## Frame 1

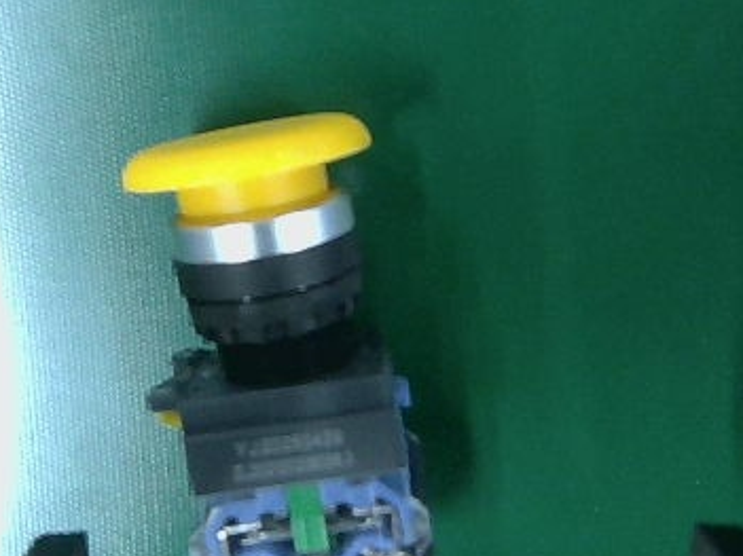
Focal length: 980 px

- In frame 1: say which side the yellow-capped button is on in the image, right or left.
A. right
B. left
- B.
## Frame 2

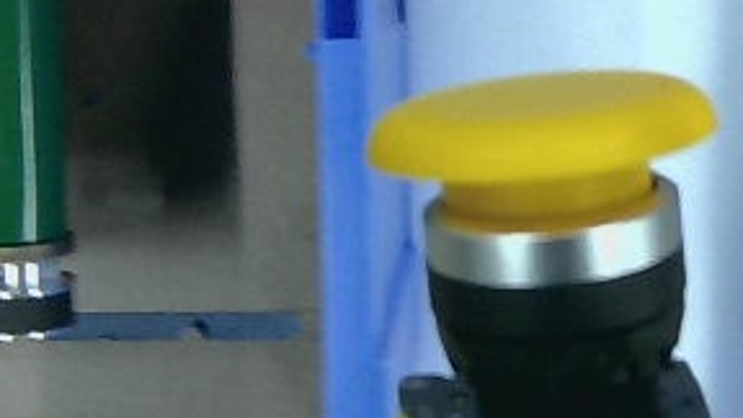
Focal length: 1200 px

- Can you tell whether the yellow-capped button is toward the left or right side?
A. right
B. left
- A.
